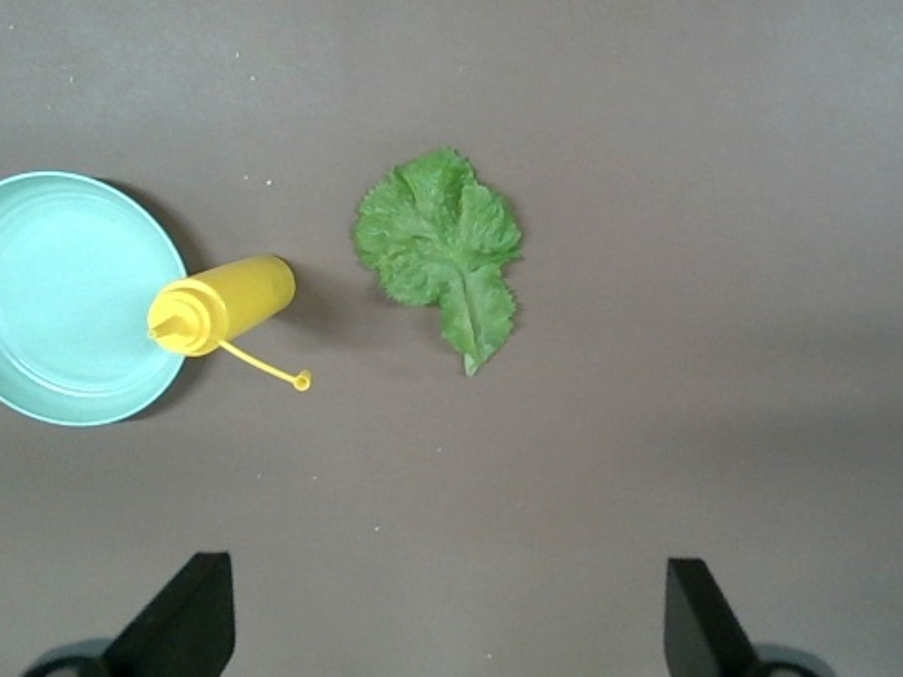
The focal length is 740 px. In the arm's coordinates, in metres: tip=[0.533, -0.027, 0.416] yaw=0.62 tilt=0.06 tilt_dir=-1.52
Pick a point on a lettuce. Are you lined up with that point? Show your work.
Lettuce: pixel (443, 250)
Where the gripper would land: (503, 294)
Gap right in the picture ≈ -0.044 m
Gap up in the picture ≈ 0.035 m
Picture right, in the arm's axes = (cos(yaw), sin(yaw)) = (cos(0.62), sin(0.62)) = (0.814, 0.581)
Picture up, in the arm's axes = (-sin(yaw), cos(yaw)) = (-0.581, 0.814)
Move = gap right × picture right + gap up × picture up = -0.044 × (0.814, 0.581) + 0.035 × (-0.581, 0.814) = (-0.056, 0.003) m
New position = tip + move = (0.533, -0.027) + (-0.056, 0.003) = (0.477, -0.024) m
Length of the move = √((-0.056)² + 0.003²) = 0.056 m
Lined up (within 0.02 m)? 0.056 ≥ 0.02, so no
